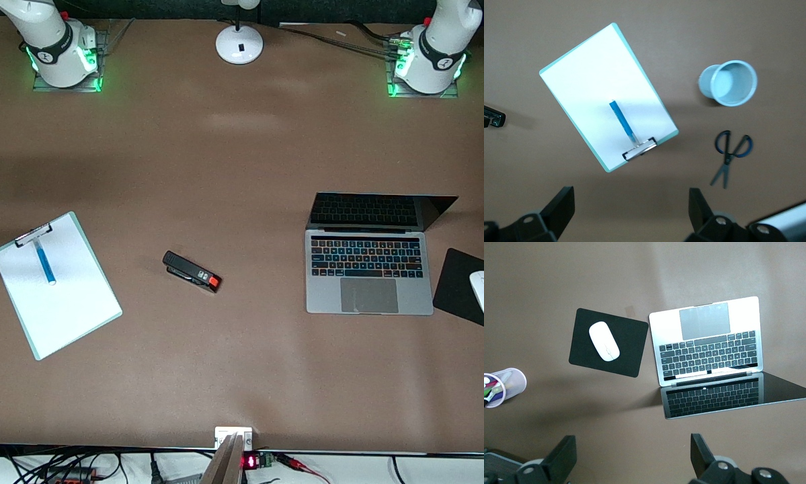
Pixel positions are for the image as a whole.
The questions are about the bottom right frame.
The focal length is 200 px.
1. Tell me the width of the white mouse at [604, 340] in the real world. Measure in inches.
~2.2 in
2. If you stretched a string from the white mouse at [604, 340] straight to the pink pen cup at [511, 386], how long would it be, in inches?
~11.1 in
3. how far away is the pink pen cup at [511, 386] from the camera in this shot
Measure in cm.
~52.7 cm
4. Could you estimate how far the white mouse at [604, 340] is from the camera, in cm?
~53.3 cm
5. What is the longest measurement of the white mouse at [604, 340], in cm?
~11.2 cm
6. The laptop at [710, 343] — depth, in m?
~0.547 m
